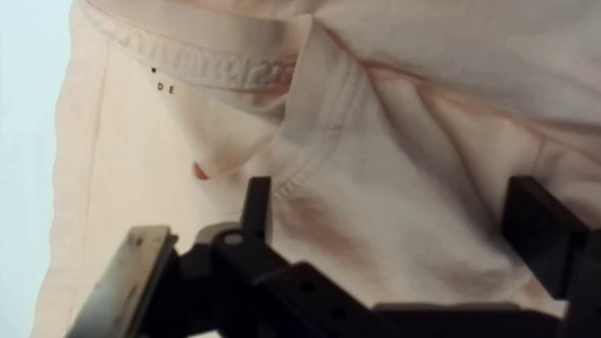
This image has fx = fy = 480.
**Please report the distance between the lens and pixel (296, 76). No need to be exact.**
about 6 in

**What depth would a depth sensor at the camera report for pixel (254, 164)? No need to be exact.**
about 6 in

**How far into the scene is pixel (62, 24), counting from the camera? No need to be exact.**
about 8 in

